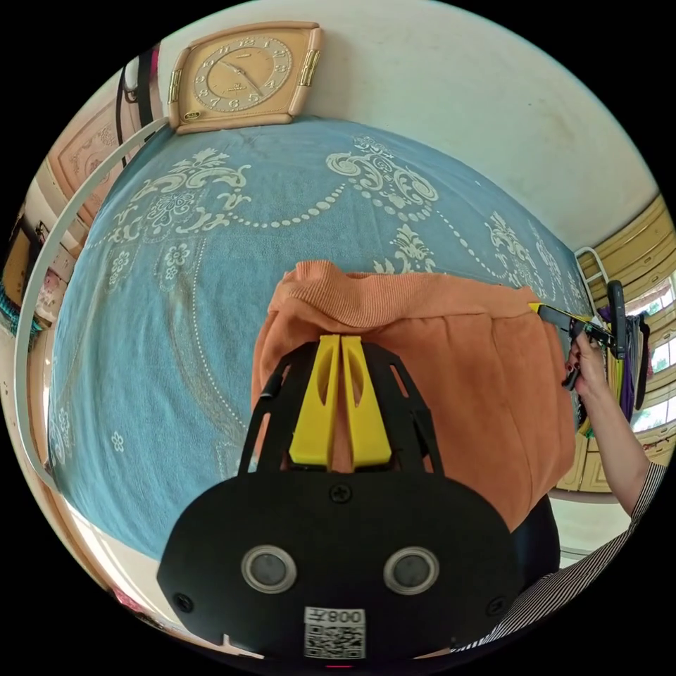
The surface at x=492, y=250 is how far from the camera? From the lens, the surface at x=492, y=250 is about 37.7 cm away.
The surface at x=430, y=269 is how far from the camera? From the lens, the surface at x=430, y=269 is about 30.1 cm away.
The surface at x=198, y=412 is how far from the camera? From the lens, the surface at x=198, y=412 is about 17.4 cm away.
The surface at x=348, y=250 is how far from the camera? From the lens, the surface at x=348, y=250 is about 26.9 cm away.
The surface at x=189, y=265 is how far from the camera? From the lens, the surface at x=189, y=265 is about 21.2 cm away.
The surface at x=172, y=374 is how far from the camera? From the lens, the surface at x=172, y=374 is about 17.6 cm away.
